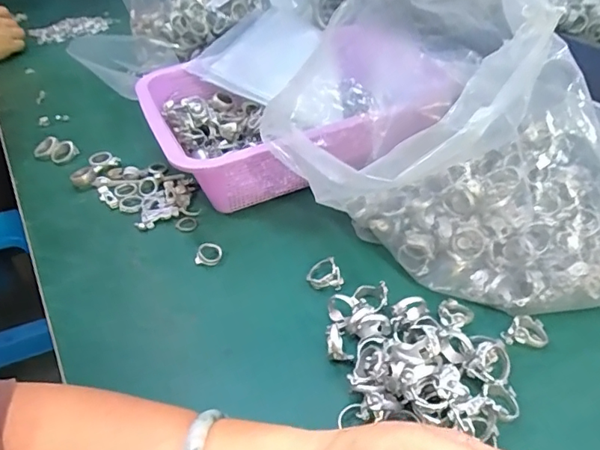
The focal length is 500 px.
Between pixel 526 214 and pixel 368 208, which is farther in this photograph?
pixel 368 208

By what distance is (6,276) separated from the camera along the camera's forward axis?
1.466 m

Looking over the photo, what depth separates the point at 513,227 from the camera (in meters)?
0.375

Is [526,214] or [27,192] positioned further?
[27,192]

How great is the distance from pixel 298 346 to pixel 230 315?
0.207ft

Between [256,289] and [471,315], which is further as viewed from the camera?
[256,289]

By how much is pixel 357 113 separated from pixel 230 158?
119 mm

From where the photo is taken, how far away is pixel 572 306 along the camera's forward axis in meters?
0.365

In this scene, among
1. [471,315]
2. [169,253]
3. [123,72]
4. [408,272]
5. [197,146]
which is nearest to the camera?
[471,315]

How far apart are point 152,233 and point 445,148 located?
0.939 ft

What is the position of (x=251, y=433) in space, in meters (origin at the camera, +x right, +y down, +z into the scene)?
(-0.024, 0.106, 0.250)

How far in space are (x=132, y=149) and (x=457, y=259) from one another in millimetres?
438

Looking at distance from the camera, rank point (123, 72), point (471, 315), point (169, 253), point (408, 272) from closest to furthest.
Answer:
1. point (471, 315)
2. point (408, 272)
3. point (169, 253)
4. point (123, 72)

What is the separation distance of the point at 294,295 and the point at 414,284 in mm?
96

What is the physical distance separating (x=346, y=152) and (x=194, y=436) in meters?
0.277

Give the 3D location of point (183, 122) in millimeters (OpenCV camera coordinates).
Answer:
(-119, -104, 505)

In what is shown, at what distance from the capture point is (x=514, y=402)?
31.0 cm

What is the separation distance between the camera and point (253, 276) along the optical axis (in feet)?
1.372

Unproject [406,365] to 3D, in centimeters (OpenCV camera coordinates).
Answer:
(6.4, 8.5, 29.7)

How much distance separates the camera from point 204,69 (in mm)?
535

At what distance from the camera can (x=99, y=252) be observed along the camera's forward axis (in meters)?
0.448

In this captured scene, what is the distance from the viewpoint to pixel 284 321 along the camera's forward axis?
0.381 metres

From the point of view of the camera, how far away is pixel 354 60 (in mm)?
435
